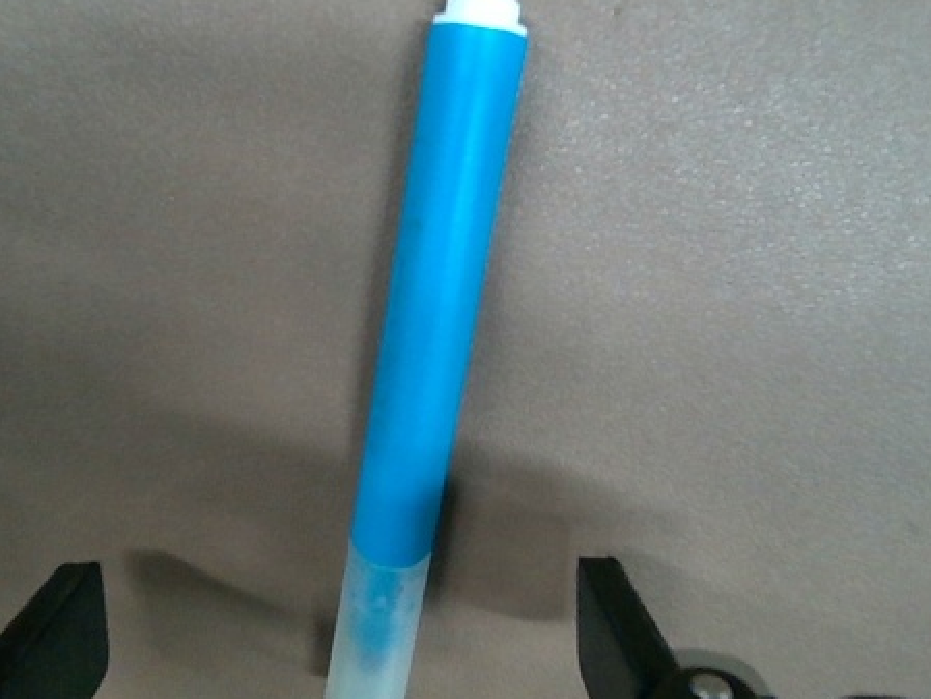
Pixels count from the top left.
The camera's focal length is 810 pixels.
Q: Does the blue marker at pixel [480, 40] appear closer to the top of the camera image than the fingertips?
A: yes
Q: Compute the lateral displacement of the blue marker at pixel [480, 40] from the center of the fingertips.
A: 23mm right
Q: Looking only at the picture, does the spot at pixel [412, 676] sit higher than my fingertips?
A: no
